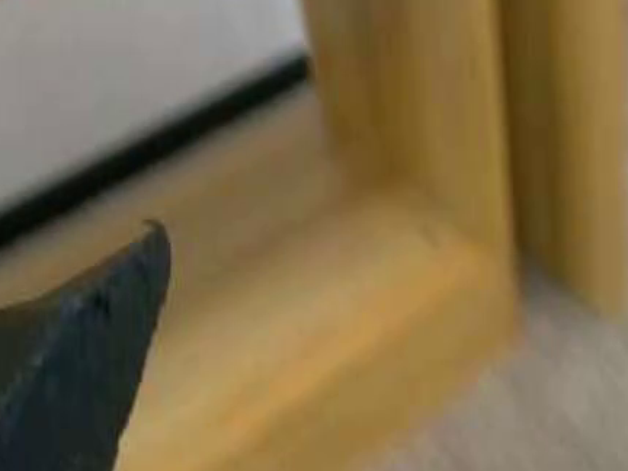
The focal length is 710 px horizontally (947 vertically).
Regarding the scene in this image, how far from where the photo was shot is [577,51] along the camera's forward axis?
1.831ft

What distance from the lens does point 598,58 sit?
0.556 m

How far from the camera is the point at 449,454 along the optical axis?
1.958ft

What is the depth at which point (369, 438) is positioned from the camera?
60.4 cm

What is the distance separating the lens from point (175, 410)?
594mm

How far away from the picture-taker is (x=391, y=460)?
612 mm

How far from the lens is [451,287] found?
2.009ft
